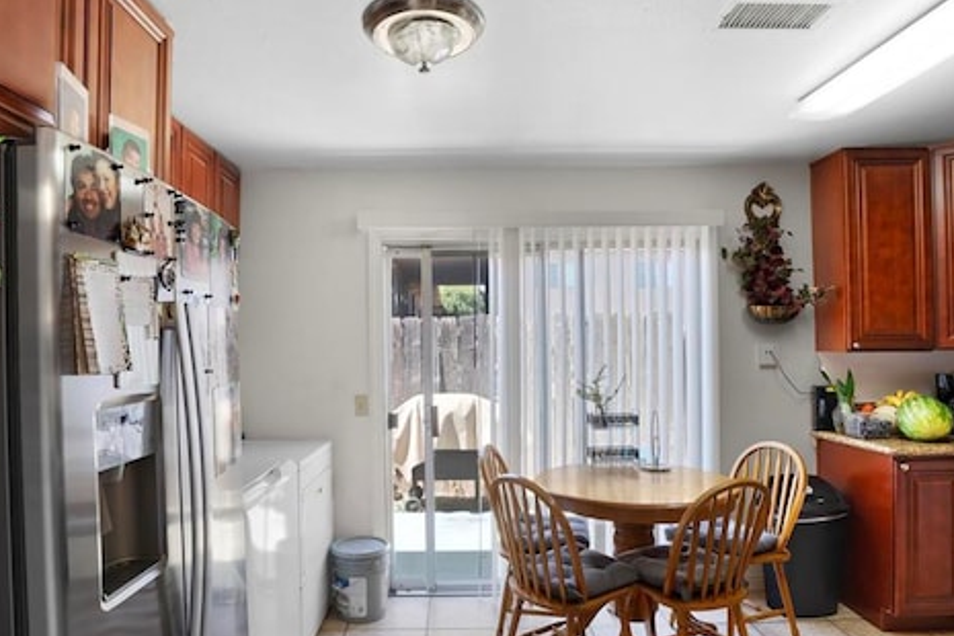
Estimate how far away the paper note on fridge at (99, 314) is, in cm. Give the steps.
Opposite edges: (94, 257), (103, 374)
Physical size ≈ 21.2 cm
Size in pixels = √((103 - 94)² + (374 - 257)²) = 117 px
Focal length ≈ 630 px
Depth = focal length · physical size / size in pixels = 630 · 21.2 / 117 = 114.2 cm
